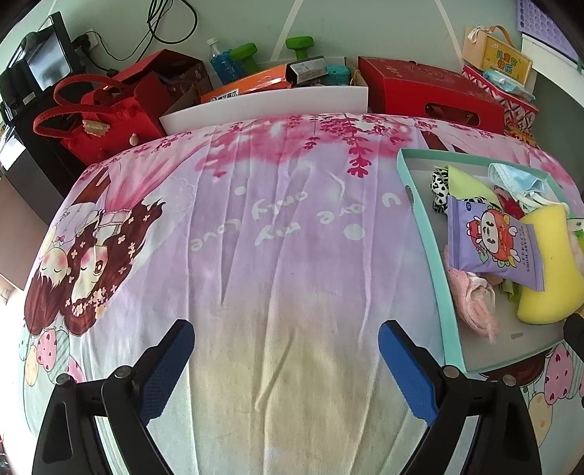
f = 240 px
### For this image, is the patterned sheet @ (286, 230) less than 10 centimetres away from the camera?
no

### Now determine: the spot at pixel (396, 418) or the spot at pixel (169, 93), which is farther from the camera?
the spot at pixel (169, 93)

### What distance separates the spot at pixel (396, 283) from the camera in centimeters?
17.7 centimetres

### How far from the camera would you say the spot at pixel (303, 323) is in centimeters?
16.8 centimetres

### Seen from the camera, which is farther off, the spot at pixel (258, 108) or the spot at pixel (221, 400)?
the spot at pixel (258, 108)

